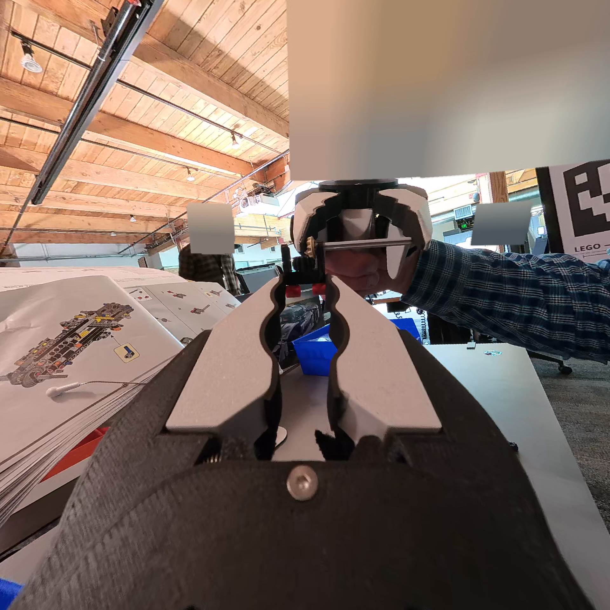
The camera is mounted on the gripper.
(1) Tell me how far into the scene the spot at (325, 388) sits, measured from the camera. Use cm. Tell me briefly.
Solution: 62.1 centimeters, roughly.
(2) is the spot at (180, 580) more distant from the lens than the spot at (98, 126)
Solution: no
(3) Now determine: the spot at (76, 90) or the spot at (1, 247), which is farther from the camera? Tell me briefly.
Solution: The spot at (1, 247) is deeper.
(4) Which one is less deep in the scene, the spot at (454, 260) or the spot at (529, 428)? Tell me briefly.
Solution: The spot at (454, 260) is closer.
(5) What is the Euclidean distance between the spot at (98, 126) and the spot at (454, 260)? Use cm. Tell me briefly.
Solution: Roughly 421.3 centimeters.
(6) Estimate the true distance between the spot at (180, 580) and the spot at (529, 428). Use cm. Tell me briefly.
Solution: Estimated: 47.7 centimeters.
